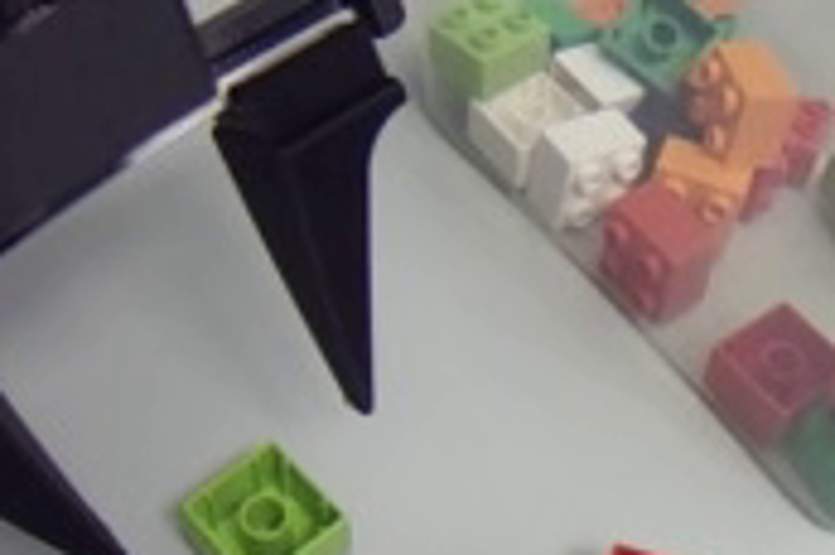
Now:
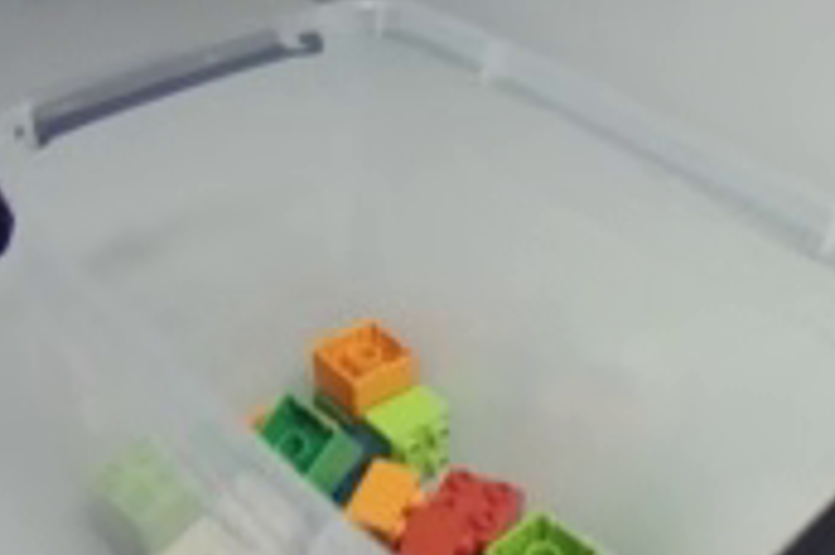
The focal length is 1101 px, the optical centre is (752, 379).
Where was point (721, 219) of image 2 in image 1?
out of view
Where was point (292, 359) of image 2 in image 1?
out of view
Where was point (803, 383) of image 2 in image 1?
out of view
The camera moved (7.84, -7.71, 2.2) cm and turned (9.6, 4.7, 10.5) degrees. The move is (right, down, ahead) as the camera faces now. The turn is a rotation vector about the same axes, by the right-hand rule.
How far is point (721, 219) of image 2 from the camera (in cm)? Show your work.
Same point in image 1: out of view, so can't triangulate
Depth ≈ 33.3 cm
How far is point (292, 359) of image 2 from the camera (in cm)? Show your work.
Same point in image 1: out of view, so can't triangulate
Depth ≈ 44.2 cm
